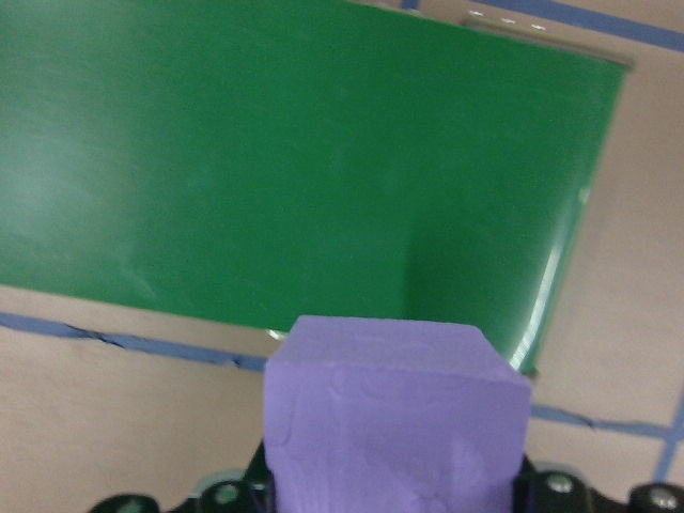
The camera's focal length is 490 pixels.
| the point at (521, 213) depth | 0.242m |
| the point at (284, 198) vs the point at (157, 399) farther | the point at (157, 399) |
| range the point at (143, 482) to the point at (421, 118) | 0.298m |
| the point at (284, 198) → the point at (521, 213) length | 0.115m |
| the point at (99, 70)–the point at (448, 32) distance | 0.155m |
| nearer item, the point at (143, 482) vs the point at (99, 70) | the point at (99, 70) |
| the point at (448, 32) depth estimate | 0.221m |
